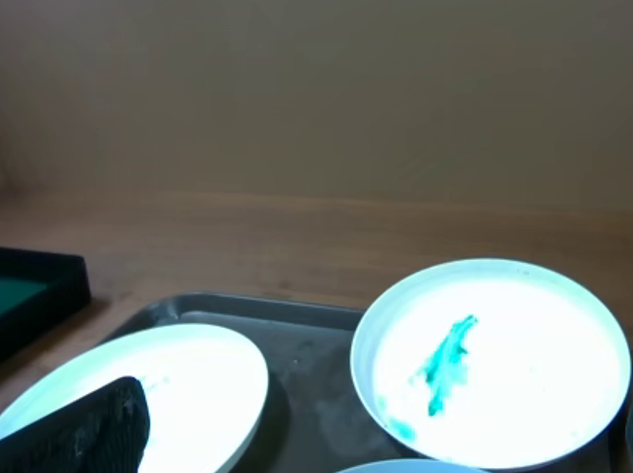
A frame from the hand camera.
Aiming the tool tip at the tray at (319,436) without moving forward requires 1.8 in to the left and 7.4 in down.
The approach-axis offset between the TCP and the tray at (319,436) is 6.4 in.
